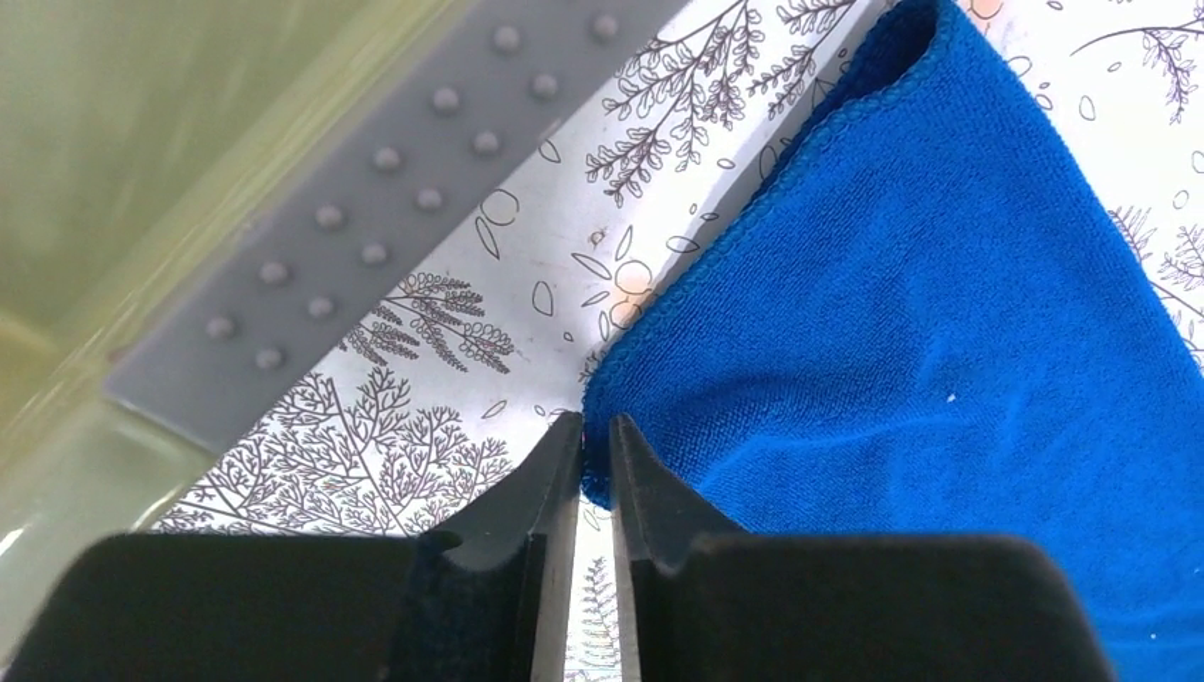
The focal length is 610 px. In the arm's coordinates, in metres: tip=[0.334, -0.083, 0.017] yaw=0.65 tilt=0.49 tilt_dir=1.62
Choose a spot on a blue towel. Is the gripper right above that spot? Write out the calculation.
Blue towel: at (909, 368)
Where the gripper would land: (581, 401)
Gap right in the image ~ 0.097 m
Gap up in the image ~ -0.002 m
Image right, in the arm's axes = (cos(yaw), sin(yaw)) = (cos(0.65), sin(0.65)) = (0.796, 0.605)
Image up, in the arm's axes = (-sin(yaw), cos(yaw)) = (-0.605, 0.796)
Move = gap right * image right + gap up * image up = 0.097 * (0.796, 0.605) + (-0.002) * (-0.605, 0.796) = (0.078, 0.057) m
Target = tip + move = (0.334, -0.083) + (0.078, 0.057) = (0.412, -0.026) m
Length of the move = sqrt(0.078**2 + 0.057**2) = 0.097 m
Lined up (within 0.02 m)? 0.097 >= 0.02, so no
